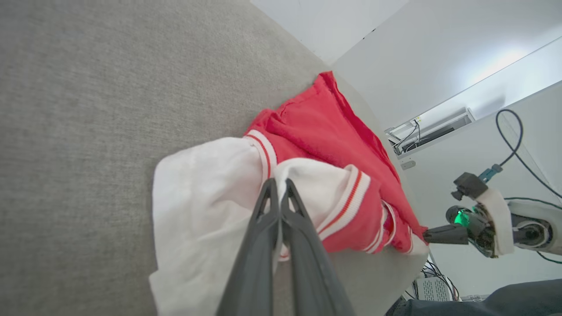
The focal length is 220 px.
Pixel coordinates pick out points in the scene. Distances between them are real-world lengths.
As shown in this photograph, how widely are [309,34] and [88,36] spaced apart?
0.608 metres

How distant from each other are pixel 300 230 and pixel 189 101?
0.120 m

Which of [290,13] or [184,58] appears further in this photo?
[290,13]

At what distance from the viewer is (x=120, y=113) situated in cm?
11.7

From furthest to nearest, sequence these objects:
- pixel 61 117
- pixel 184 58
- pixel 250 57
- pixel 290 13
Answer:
pixel 290 13 > pixel 250 57 > pixel 184 58 > pixel 61 117

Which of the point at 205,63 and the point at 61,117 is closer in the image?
the point at 61,117

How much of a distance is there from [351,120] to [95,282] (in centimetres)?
33.0

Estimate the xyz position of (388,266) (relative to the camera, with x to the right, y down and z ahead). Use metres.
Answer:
(0.140, 0.151, 0.277)

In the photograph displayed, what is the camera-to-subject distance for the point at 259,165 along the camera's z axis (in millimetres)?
126

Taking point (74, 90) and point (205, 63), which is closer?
point (74, 90)

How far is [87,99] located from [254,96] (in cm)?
12.0

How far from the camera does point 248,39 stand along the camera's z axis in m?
0.240

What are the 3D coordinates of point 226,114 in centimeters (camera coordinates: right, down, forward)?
(-4.1, -2.8, 16.7)

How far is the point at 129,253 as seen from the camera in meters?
0.099

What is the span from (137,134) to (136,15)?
0.097 meters

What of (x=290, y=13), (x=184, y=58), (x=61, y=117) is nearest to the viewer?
(x=61, y=117)

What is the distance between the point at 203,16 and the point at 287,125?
0.130 meters

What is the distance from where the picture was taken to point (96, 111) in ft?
0.359

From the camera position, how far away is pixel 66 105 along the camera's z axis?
4.01 inches

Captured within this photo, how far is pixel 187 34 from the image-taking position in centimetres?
17.7

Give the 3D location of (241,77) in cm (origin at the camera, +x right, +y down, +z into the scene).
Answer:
(-3.5, -6.6, 19.9)

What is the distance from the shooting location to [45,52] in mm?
104

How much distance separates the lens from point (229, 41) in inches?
8.42
